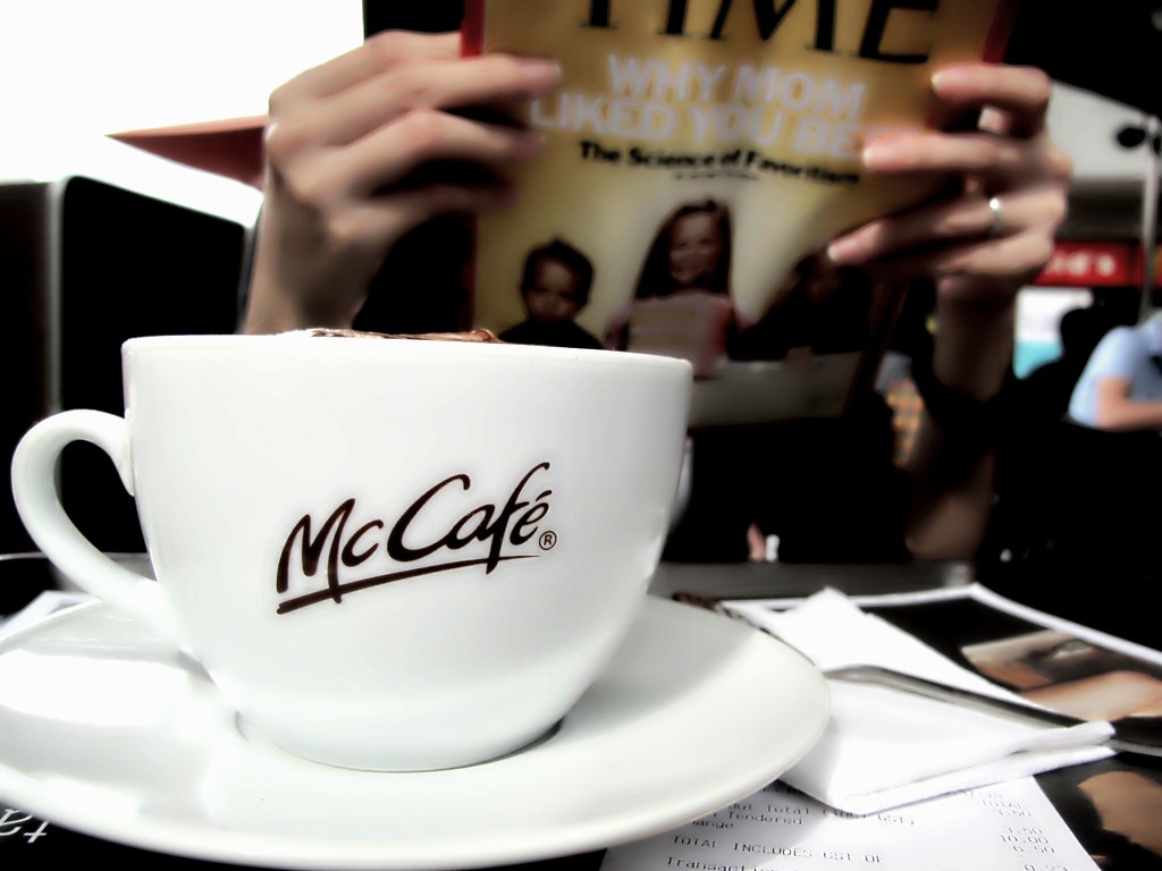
The length of the cup handle is what?
A: 0.03 m B: 0.06 m C: 0.01 m
B
The length of the white coffee cup is what?
A: 0.04 m B: 0.12 m C: 0.21 m D: 0.06 m
B
For the white coffee cup and the cup handle, which is farther from the camera?
A: the cup handle B: the white coffee cup
A
Determine whether the cup handle is narrower than 0.05 m.
A: Yes B: No
A
